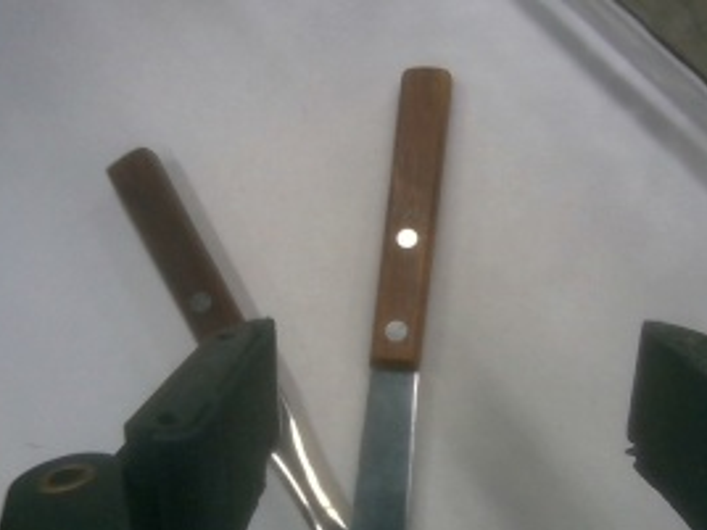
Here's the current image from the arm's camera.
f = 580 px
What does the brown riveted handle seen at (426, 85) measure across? ~1.3 cm
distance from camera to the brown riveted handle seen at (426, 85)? ~17.9 cm
